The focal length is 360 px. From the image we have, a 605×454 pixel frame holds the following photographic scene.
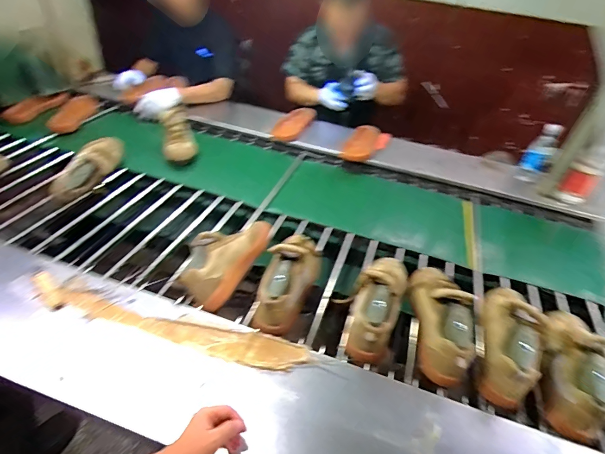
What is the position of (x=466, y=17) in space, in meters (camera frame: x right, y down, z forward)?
(0.855, -1.092, 1.892)

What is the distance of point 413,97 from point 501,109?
532mm

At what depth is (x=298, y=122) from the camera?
4.826ft

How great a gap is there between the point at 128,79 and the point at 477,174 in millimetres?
1512

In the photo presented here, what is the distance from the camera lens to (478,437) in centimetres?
60.6

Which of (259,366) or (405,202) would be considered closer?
(259,366)

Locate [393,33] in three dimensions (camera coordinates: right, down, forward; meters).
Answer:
(0.479, -1.025, 1.915)

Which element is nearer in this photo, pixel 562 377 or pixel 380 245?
pixel 562 377

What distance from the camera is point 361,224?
136.4 cm

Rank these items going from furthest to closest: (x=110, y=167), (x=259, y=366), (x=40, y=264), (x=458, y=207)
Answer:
(x=458, y=207) > (x=110, y=167) > (x=40, y=264) > (x=259, y=366)

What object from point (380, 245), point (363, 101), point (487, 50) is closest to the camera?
point (380, 245)

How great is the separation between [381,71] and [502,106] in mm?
1040

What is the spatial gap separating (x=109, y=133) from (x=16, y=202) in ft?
1.369

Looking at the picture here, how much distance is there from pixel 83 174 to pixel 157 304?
54.8cm

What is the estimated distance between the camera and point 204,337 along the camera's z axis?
27.88 inches

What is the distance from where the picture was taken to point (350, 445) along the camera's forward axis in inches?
23.20

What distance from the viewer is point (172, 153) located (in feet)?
4.114

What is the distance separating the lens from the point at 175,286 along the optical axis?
0.837 metres

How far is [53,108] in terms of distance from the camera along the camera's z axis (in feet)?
5.209

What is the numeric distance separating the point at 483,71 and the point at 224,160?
66.37 inches

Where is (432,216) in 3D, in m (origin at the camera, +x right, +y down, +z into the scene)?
(0.479, -0.040, 1.337)

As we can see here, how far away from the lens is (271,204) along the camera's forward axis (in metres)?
1.135
